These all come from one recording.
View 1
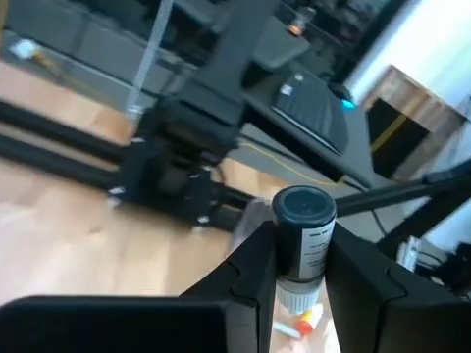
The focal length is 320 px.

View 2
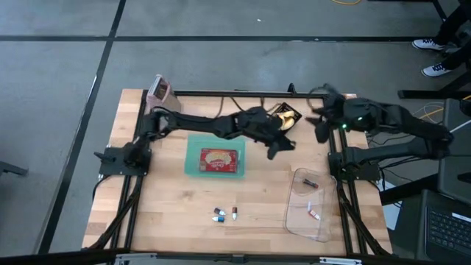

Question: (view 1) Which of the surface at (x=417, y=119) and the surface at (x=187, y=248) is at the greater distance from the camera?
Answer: the surface at (x=417, y=119)

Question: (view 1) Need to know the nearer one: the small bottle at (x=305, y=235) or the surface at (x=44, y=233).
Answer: the small bottle at (x=305, y=235)

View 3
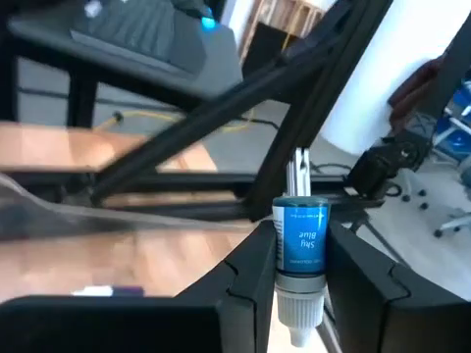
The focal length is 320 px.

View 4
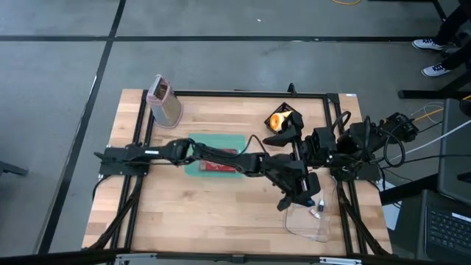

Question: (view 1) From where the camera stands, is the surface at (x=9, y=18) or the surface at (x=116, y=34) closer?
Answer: the surface at (x=9, y=18)

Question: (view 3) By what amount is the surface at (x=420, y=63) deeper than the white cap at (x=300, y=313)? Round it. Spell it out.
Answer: two hundred sixty-five centimetres

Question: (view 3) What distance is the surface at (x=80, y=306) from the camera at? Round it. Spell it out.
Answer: four centimetres

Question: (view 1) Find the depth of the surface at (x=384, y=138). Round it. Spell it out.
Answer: three hundred thirty centimetres

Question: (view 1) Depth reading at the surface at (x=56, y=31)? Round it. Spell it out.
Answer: two hundred thirty-nine centimetres

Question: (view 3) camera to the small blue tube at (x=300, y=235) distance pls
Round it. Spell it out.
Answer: nine centimetres

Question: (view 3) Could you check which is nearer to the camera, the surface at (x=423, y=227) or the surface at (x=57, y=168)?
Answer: the surface at (x=57, y=168)

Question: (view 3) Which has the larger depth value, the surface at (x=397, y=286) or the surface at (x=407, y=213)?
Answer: the surface at (x=407, y=213)

